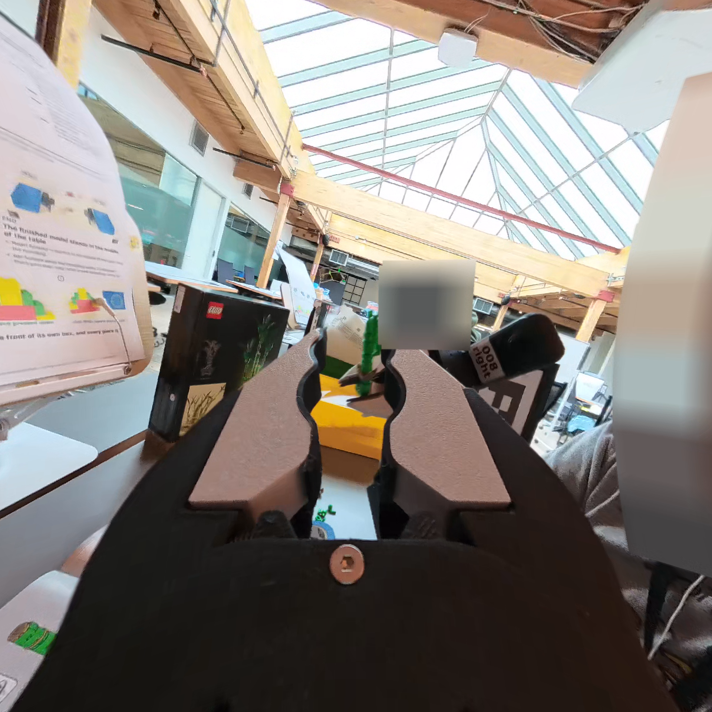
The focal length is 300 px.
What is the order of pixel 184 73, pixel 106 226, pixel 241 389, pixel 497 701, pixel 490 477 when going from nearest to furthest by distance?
pixel 497 701 < pixel 490 477 < pixel 241 389 < pixel 106 226 < pixel 184 73

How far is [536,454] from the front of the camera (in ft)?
0.240

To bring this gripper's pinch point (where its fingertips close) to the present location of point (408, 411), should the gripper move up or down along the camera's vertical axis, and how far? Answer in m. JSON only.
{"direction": "down", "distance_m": 0.030}

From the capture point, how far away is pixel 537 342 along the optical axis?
0.799 ft

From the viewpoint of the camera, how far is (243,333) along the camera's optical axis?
0.502 meters

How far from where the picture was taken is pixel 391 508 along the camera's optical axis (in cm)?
39.1

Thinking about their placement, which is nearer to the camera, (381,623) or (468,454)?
(381,623)

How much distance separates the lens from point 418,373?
0.331ft

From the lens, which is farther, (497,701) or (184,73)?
(184,73)

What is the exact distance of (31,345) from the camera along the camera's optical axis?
0.293 m

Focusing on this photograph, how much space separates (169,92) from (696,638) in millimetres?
6664

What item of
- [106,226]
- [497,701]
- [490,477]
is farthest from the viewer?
[106,226]

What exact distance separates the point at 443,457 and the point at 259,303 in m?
0.498

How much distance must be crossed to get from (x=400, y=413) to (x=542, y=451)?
180.12 inches

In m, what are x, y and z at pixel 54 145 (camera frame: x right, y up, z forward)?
(-0.322, 0.225, 0.319)

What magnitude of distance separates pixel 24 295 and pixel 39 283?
0.064 ft

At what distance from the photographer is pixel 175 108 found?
4.629 meters

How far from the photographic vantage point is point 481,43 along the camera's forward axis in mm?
1959

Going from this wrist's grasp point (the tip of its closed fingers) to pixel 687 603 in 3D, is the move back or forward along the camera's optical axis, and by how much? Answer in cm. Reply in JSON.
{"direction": "forward", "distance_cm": 12.2}

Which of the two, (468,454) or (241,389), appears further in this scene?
(241,389)

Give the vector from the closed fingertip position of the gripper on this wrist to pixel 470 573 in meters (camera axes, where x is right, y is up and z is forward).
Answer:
(0.019, -0.050, -0.104)

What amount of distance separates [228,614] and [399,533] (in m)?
0.382

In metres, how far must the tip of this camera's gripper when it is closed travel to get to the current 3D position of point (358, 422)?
0.514

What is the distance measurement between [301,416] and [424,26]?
2.935 m

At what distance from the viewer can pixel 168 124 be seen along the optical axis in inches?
181.82

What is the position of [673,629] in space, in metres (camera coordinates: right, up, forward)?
(0.293, -0.252, 0.275)

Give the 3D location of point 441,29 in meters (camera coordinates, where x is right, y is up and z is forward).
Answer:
(0.561, 2.143, 1.961)
